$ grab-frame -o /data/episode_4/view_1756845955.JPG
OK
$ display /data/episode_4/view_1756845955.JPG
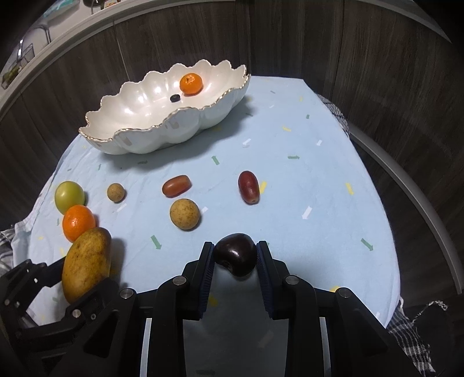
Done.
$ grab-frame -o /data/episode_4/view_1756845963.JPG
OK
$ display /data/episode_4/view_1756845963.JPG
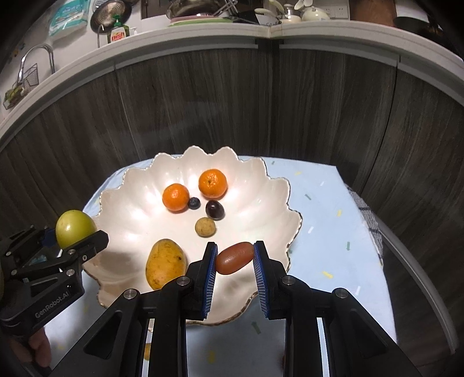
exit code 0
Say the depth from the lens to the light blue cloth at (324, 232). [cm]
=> 24.2 centimeters
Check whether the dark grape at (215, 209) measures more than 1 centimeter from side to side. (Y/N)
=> Y
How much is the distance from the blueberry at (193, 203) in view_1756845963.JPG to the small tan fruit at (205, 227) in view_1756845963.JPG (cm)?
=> 6.1 centimeters
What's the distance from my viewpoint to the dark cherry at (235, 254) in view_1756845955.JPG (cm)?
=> 10.6 centimeters
